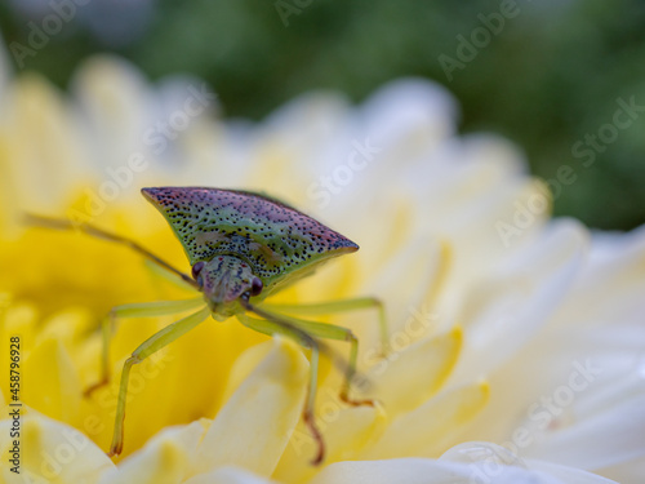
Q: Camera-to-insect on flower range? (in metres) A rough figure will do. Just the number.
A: 0.05
